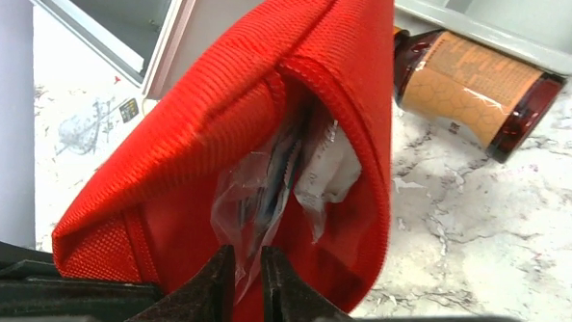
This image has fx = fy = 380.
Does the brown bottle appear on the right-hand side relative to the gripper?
yes

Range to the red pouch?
It's about 11.8 cm away.

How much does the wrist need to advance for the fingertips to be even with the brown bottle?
Approximately 7.7 cm.

